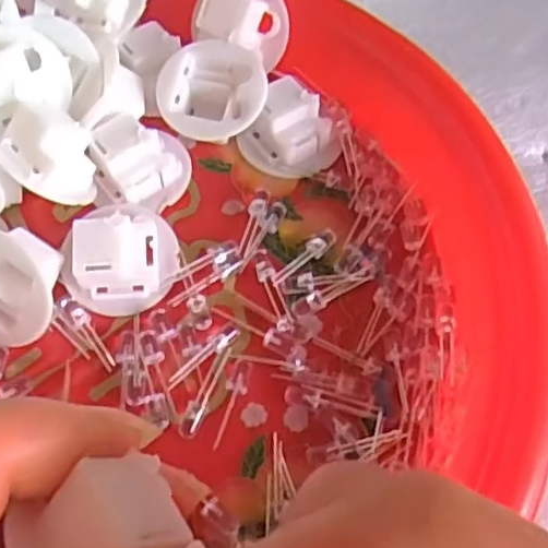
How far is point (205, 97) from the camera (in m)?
0.216
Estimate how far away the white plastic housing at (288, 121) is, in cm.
21.8
